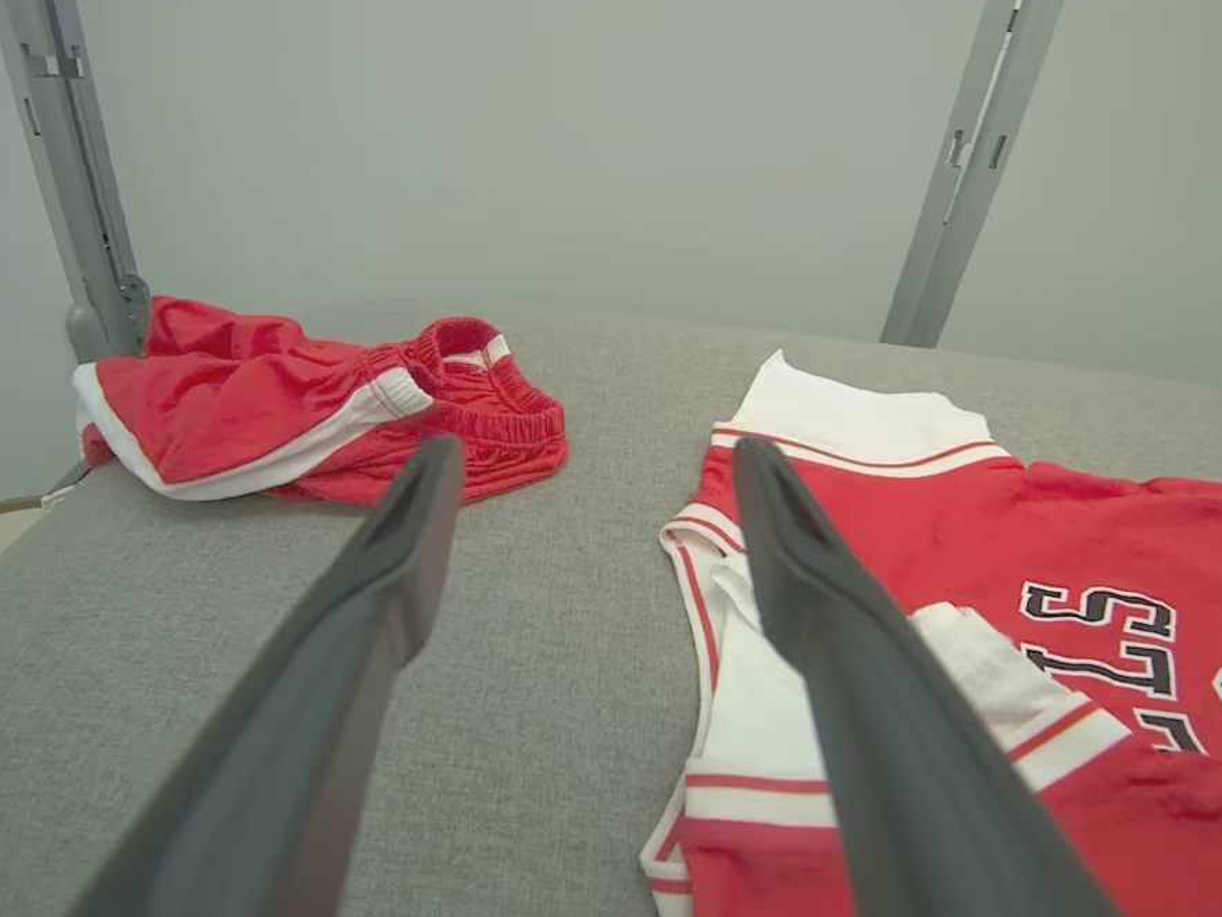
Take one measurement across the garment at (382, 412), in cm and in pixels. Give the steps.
Real span ≈ 25.6 cm
Endpoints: (77, 391), (563, 425)
Span in the image = √((563 − 77)² + (425 − 391)²) = 487 px
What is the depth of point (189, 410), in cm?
31.3
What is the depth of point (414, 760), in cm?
22.6
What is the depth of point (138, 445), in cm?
31.8
